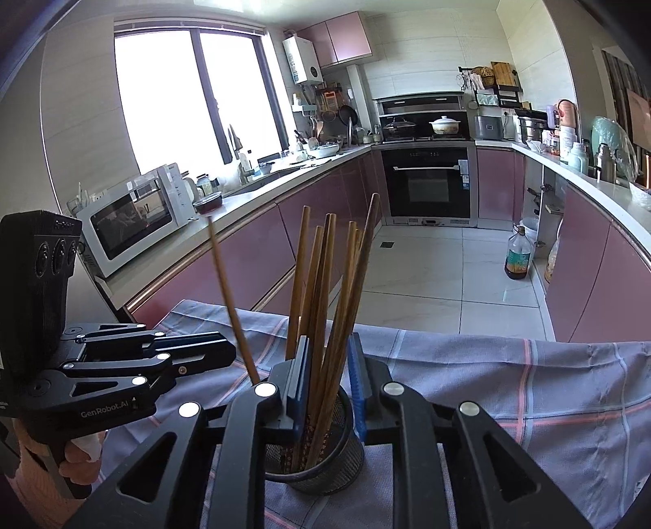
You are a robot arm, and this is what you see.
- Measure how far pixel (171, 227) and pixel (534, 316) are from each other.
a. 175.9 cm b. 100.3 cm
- a
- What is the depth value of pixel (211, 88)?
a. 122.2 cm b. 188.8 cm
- a
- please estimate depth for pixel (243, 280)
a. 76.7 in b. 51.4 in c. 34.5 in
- c
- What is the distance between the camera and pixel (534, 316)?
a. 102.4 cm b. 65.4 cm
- a
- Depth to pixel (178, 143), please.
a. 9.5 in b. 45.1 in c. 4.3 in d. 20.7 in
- b
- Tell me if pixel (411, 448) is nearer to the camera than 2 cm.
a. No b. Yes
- a
